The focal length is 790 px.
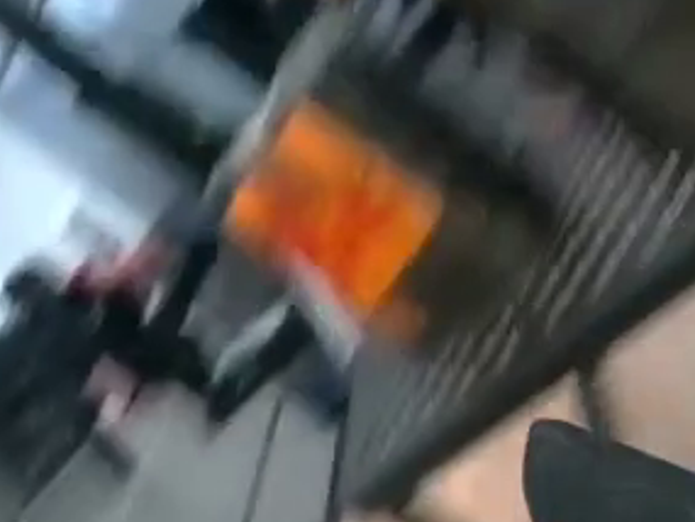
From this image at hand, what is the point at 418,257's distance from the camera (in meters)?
0.241

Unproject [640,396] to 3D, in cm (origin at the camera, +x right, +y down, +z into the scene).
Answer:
(13.2, 6.4, 40.2)

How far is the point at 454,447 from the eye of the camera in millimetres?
227

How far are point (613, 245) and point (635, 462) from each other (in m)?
0.134

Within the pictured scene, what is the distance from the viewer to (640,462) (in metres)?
0.097

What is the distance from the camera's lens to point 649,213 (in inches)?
8.66

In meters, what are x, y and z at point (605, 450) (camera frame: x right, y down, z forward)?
(0.029, 0.022, 0.099)

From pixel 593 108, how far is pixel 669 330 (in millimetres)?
234

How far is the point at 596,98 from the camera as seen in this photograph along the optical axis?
0.214 m

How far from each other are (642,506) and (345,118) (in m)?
0.161

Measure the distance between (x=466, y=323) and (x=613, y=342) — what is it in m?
0.048

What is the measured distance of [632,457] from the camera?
0.323 ft

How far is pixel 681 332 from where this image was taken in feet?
1.345

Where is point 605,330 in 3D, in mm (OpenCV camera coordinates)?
(61, 17, 208)

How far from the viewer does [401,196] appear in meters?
0.238

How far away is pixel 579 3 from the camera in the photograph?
7.89 inches
